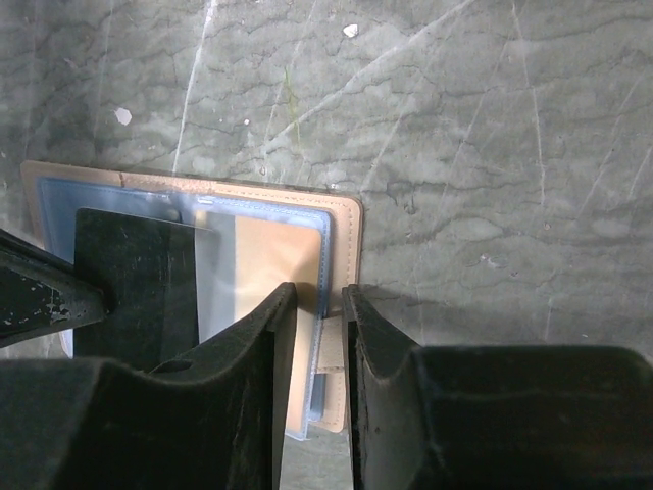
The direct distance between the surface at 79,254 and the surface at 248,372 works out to 5.0 in.
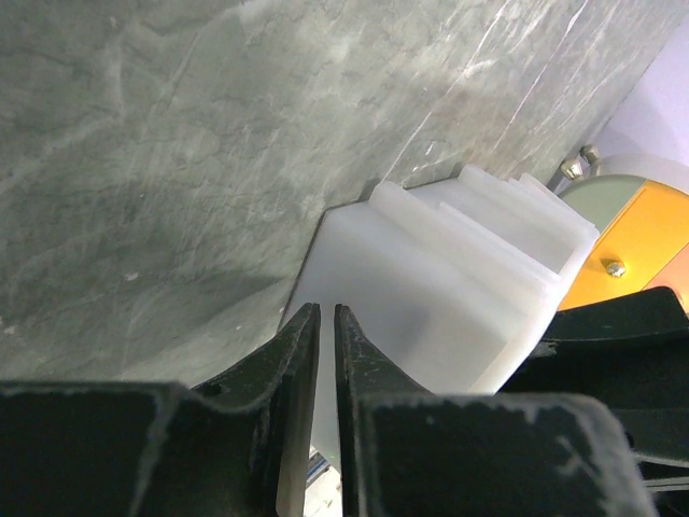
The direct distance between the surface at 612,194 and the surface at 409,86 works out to 19.8 in.
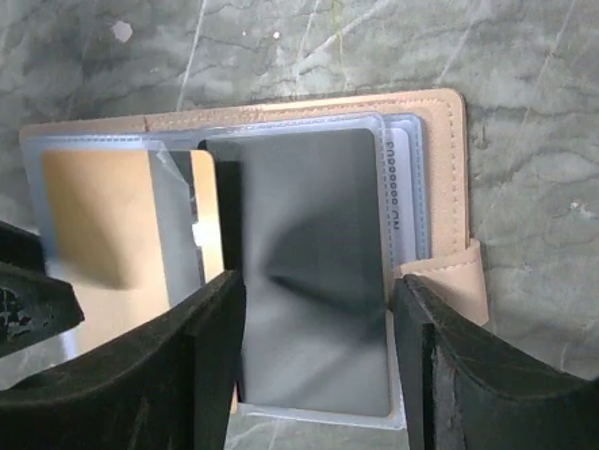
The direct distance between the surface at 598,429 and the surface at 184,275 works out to 6.1 in.
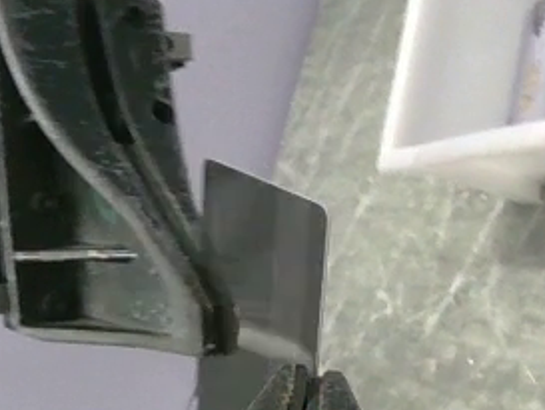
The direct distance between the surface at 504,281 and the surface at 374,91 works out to 9.0 in.
